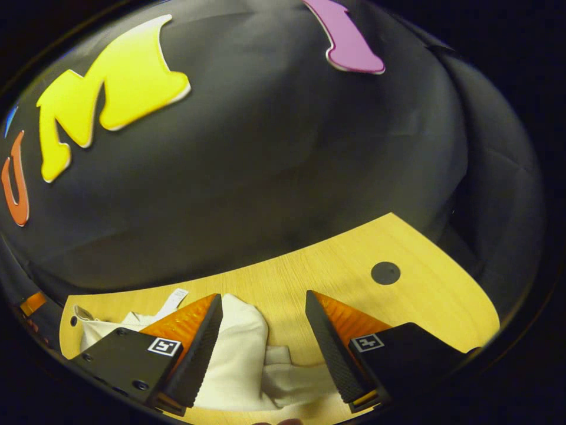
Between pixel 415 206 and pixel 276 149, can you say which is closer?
pixel 276 149

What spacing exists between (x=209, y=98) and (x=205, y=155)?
0.100 meters

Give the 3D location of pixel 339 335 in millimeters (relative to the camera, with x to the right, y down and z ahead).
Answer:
(32, 72, 76)

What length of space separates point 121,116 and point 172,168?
142mm

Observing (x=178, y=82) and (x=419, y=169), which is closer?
(x=178, y=82)

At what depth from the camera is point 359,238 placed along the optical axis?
380mm

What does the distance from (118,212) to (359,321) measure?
37.8 cm

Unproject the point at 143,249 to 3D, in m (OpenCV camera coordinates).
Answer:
(-0.274, 0.084, 0.293)

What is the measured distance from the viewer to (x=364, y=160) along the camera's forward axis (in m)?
0.332

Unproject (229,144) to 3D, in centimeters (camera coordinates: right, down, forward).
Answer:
(-7.7, -11.4, 25.3)

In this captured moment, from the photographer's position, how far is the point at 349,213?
1.277ft

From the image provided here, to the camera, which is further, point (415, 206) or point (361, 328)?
point (415, 206)

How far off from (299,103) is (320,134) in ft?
0.228

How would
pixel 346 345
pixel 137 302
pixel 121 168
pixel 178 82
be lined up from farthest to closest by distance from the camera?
pixel 137 302 > pixel 121 168 > pixel 178 82 > pixel 346 345

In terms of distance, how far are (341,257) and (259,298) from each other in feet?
0.571

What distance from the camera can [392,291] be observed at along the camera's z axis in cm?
24.5

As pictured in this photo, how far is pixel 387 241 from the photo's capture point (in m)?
0.349

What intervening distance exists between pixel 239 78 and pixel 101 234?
410mm

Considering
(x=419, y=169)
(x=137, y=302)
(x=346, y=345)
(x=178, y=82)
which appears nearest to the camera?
(x=346, y=345)

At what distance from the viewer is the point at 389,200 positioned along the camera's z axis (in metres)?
0.404

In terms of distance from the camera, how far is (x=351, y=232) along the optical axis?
1.311 feet

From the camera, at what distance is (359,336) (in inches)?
2.84

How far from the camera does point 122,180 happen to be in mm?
221
